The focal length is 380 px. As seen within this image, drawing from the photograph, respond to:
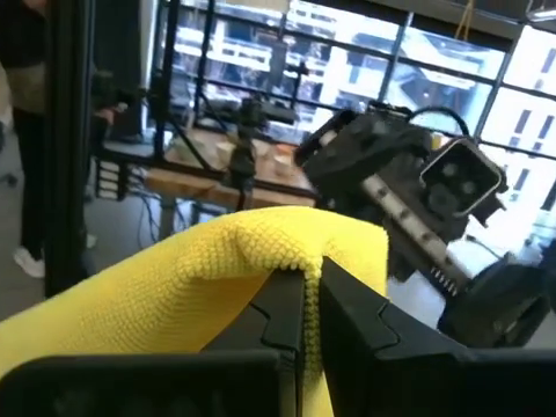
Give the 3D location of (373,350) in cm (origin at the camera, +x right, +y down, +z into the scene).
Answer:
(1.5, 2.3, 6.1)

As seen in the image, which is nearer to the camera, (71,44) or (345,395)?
(345,395)

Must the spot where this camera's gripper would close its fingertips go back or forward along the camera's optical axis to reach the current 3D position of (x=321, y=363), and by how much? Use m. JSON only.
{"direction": "back", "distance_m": 0.019}

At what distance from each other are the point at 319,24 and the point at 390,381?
495.4 centimetres

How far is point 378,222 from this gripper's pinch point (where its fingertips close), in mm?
152

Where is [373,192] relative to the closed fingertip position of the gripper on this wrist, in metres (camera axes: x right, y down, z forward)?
(0.051, -0.028, 0.135)

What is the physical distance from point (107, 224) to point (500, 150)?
4.64m

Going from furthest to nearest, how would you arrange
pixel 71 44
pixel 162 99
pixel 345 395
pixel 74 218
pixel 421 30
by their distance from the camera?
pixel 421 30 → pixel 162 99 → pixel 74 218 → pixel 71 44 → pixel 345 395

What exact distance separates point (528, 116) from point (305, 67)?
9.383 feet

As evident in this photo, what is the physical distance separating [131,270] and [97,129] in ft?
5.49

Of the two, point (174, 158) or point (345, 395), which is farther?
point (174, 158)

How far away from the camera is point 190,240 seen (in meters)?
0.11

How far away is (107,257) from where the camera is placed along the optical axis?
2369 mm

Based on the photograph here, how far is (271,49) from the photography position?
14.486ft

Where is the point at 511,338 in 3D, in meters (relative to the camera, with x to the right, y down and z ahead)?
(0.135, 0.075, 0.215)

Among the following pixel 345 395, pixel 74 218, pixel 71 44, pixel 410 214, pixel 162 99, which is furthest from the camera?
pixel 162 99

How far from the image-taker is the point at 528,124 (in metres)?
4.67

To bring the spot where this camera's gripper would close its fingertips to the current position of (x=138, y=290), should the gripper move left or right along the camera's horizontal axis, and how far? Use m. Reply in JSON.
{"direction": "left", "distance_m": 0.050}

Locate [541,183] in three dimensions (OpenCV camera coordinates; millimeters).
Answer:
(3383, -318, 4779)

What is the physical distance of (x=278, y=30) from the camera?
176.48 inches

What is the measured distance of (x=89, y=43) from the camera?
0.39 meters

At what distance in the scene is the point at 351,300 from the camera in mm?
77

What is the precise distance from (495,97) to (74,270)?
5.26 m

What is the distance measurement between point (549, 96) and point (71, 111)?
18.423ft

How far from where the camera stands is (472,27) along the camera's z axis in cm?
434.6

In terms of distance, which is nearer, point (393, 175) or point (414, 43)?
point (393, 175)

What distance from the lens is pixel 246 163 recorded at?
4.655ft
